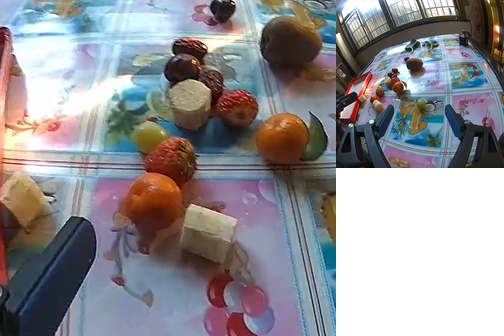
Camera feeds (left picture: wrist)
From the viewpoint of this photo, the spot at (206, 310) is 17.7 centimeters away.
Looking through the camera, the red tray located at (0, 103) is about 22.4 centimeters away.
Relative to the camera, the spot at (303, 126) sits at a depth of 21.1 centimeters.
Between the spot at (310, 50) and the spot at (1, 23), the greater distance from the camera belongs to the spot at (1, 23).
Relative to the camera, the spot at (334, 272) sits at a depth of 18.5 centimeters.
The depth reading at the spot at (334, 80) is 28.4 centimeters.
